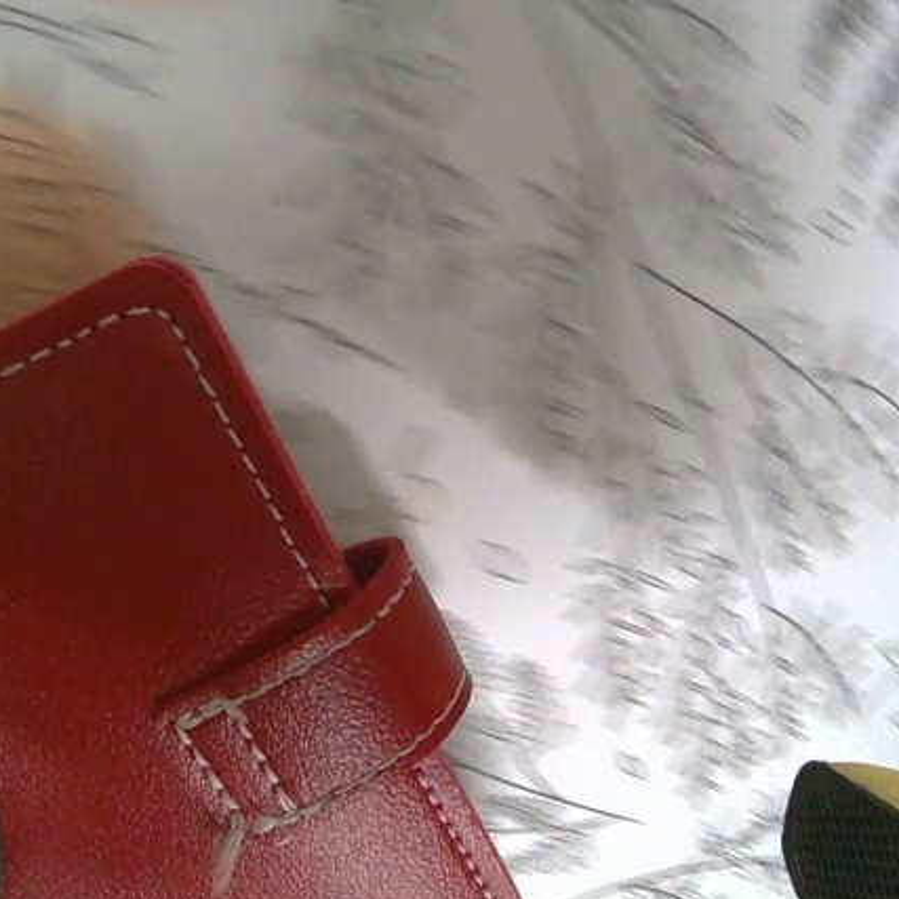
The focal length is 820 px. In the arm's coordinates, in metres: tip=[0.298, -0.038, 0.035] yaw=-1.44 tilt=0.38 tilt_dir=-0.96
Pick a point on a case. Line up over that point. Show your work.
Case: pixel (49, 695)
Where the gripper would land: (374, 785)
Error right in the picture ~ -0.035 m
Error up in the picture ~ 0.016 m
Picture right, in the arm's axes = (cos(yaw), sin(yaw)) = (cos(-1.44), sin(-1.44)) = (0.130, -0.991)
Picture up, in the arm's axes = (-sin(yaw), cos(yaw)) = (0.991, 0.130)
Move = error right * picture right + error up * picture up = -0.035 * (0.130, -0.991) + 0.016 * (0.991, 0.130) = (0.011, 0.037) m
Goal = tip + move = (0.298, -0.038) + (0.011, 0.037) = (0.309, -0.001) m
Distance to move = sqrt(0.011**2 + 0.037**2) = 0.039 m
Lined up to begin with (within 0.02 m)? 0.039 >= 0.02, so no
